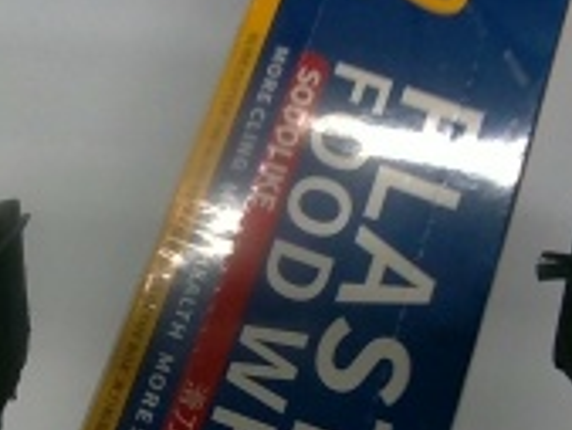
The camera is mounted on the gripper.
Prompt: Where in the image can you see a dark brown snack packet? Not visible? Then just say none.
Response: none

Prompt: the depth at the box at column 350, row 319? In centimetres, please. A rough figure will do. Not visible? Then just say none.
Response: 11 cm

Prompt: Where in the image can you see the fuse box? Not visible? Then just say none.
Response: none

